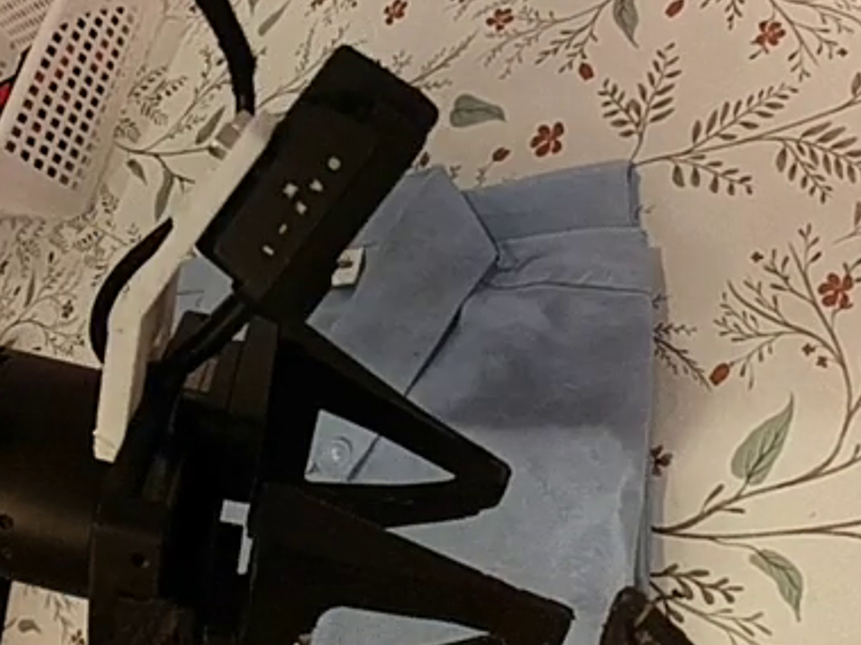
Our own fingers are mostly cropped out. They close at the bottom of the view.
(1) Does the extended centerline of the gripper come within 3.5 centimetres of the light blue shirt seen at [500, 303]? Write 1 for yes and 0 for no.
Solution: 0
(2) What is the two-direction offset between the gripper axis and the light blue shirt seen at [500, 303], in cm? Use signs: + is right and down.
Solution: [4.4, 5.8]
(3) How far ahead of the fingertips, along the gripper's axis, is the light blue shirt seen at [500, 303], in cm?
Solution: 18.8
